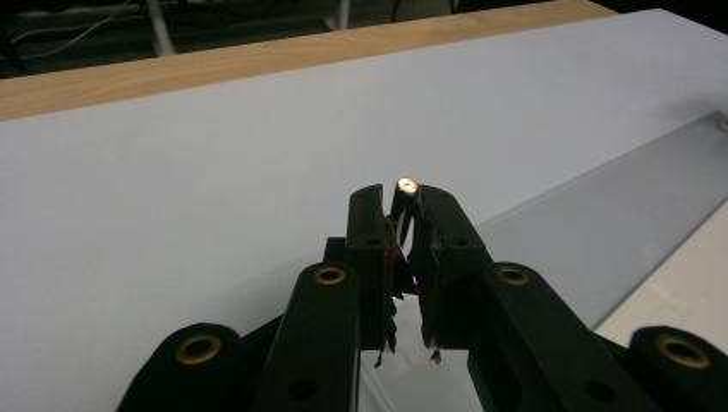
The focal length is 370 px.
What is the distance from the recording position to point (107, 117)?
207 mm

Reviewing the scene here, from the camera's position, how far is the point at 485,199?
7.75 inches

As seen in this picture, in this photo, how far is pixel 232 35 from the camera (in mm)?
1658

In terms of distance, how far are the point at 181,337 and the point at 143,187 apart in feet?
0.467

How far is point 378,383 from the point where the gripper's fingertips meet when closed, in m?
0.056

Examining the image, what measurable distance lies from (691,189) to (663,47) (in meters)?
0.251

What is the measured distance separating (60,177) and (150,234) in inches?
2.33

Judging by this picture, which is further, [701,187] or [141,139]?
[701,187]

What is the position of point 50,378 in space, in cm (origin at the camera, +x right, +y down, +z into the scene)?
(-10.0, 5.5, 11.8)

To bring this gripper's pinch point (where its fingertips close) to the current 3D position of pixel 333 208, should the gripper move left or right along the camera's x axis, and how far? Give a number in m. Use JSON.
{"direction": "left", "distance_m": 0.024}

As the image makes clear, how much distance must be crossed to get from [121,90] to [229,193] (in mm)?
149

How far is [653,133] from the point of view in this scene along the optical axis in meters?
0.265

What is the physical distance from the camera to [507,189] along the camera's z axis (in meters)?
0.205

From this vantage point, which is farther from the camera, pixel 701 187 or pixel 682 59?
pixel 682 59

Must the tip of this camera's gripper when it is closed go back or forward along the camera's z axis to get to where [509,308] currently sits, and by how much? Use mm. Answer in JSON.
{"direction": "back", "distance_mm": 53}

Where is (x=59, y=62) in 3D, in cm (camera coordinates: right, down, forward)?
(-111.6, -52.7, 135.4)

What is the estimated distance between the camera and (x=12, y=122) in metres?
0.195

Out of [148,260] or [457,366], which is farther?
[148,260]

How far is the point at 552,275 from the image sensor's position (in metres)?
0.168

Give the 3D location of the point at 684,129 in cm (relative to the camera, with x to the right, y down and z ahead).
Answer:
(23.8, -5.7, 27.5)

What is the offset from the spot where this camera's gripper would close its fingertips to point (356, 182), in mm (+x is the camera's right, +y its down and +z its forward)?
(-14, -20, 82)

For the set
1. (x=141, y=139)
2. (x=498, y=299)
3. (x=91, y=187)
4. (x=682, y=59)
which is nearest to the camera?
(x=498, y=299)

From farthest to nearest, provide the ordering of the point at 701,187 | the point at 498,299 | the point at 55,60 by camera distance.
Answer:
the point at 55,60
the point at 701,187
the point at 498,299

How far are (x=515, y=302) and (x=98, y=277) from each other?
5.99 inches

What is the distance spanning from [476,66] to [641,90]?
0.468 feet

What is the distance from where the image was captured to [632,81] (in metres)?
0.320

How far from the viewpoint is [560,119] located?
10.36 inches
